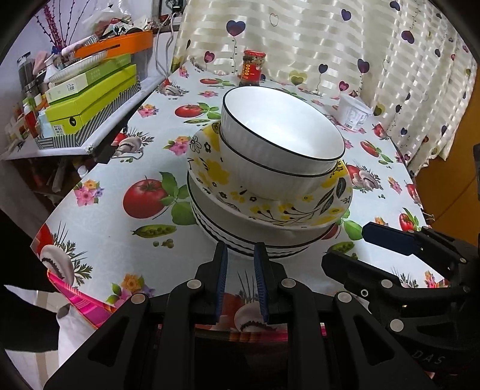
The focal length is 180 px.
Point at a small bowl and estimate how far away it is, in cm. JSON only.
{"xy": [269, 183], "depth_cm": 14.1}
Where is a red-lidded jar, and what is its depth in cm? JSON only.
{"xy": [254, 60], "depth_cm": 41.0}
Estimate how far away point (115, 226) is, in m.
0.199
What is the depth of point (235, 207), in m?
0.179
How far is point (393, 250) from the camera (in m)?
0.113
